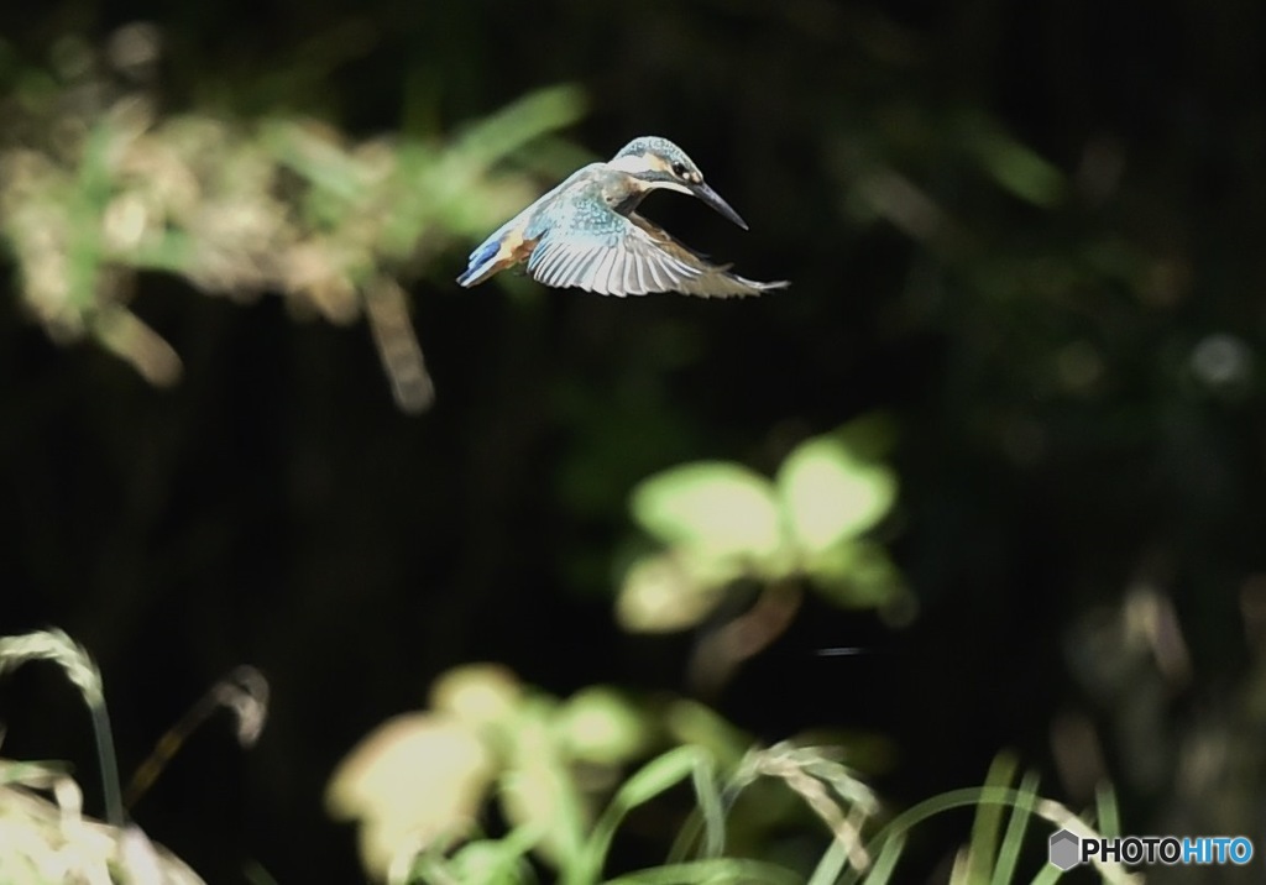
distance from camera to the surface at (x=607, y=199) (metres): 1.25
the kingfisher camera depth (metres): 1.22
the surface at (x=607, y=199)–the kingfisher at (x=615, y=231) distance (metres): 0.03
